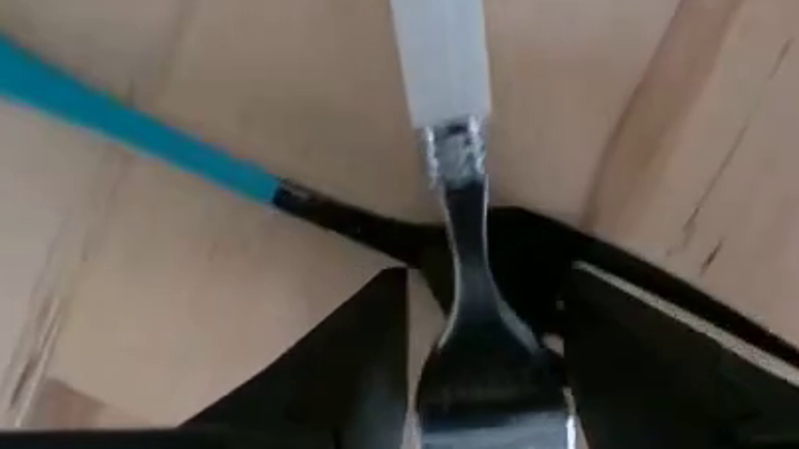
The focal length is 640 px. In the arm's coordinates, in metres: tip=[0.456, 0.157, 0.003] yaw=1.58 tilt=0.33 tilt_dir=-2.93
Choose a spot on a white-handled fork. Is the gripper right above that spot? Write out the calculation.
White-handled fork: at (451, 123)
Spot straight below the gripper: (494, 291)
Gap right in the picture ≈ -0.007 m
Gap up in the picture ≈ 0.028 m
Picture right, in the arm's axes = (cos(yaw), sin(yaw)) = (cos(1.58), sin(1.58)) = (-0.009, 1.000)
Picture up, in the arm's axes = (-sin(yaw), cos(yaw)) = (-1.000, -0.009)
Move = gap right × picture right + gap up × picture up = -0.007 × (-0.009, 1.000) + 0.028 × (-1.000, -0.009) = (-0.028, -0.007) m
Target = tip + move = (0.456, 0.157) + (-0.028, -0.007) = (0.428, 0.150) m
Distance to move = √((-0.028)² + (-0.007)²) = 0.029 m
Lined up (within 0.02 m)? 0.029 ≥ 0.02, so no
